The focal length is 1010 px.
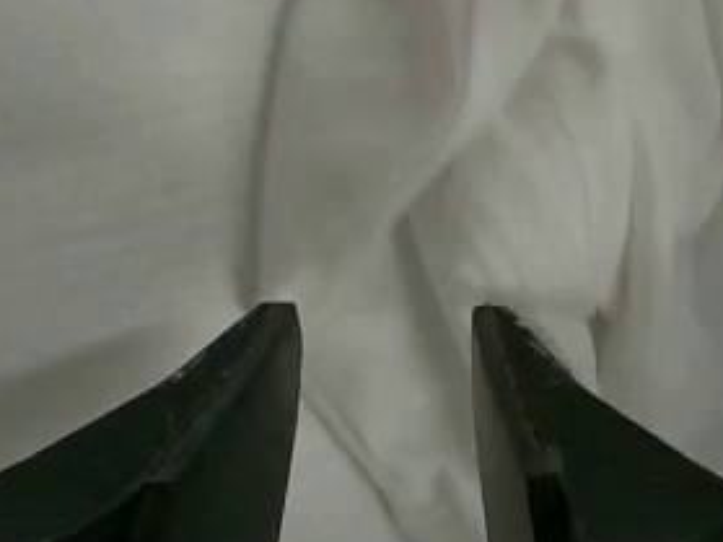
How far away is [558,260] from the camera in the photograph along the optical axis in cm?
20.3

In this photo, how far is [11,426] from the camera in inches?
6.64

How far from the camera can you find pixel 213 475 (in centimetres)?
10.4

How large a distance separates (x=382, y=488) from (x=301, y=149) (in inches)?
2.78

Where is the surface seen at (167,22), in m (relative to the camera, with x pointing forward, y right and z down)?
(0.166, -0.032, -0.041)

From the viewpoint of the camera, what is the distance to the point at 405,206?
19.3 centimetres

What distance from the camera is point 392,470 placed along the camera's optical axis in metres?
0.205

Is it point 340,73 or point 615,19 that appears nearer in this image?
point 340,73

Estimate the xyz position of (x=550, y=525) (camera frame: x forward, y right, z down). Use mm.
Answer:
(80, 15, 20)

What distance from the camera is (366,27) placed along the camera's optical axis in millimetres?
182

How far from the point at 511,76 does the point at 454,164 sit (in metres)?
0.021

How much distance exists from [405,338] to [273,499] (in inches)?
2.35

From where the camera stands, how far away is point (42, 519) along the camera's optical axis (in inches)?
2.93

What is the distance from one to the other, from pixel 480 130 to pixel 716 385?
0.319ft

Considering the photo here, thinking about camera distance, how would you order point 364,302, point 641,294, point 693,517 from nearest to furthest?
point 693,517 → point 364,302 → point 641,294

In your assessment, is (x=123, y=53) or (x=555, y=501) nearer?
(x=555, y=501)

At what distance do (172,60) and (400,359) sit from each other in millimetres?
73

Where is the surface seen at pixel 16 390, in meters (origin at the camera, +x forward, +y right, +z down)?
(0.168, -0.056, 0.019)

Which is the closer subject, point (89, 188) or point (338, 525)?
point (89, 188)

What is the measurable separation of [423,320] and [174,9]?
0.077m

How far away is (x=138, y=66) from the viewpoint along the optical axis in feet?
0.543

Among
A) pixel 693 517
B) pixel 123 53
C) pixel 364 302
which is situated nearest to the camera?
pixel 693 517

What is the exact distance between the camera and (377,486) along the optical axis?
20.4 cm
